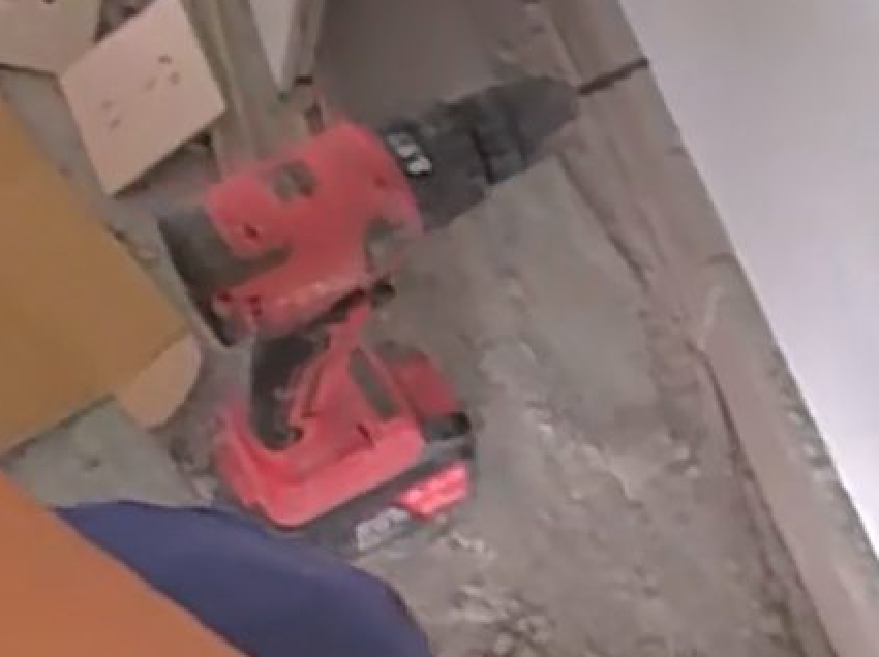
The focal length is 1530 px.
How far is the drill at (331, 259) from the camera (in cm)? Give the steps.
Edges: (359, 123), (359, 555)
True span ≈ 18.7 cm
Apparent span = 555 − 123 = 432 px
Depth = focal length × true span / apparent span = 1530 × 18.7 / 432 = 66.2 cm
